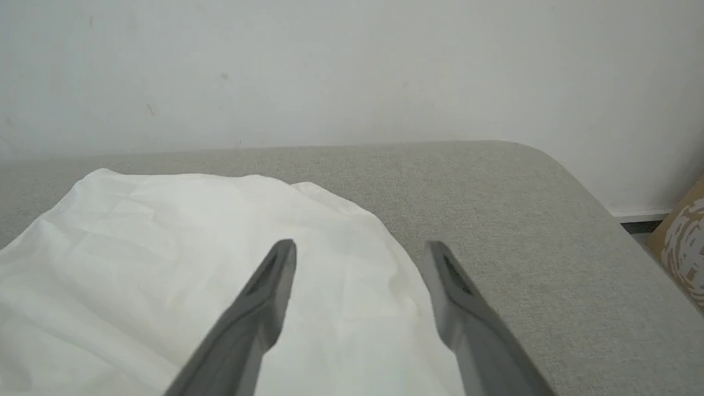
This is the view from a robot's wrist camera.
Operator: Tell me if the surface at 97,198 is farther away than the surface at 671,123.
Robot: nope
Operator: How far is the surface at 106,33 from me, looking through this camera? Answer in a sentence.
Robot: The camera's distance to the surface at 106,33 comes out to 44.3 cm.
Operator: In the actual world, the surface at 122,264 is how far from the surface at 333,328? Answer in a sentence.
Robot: distance from the surface at 122,264 to the surface at 333,328 is roughly 17.4 cm
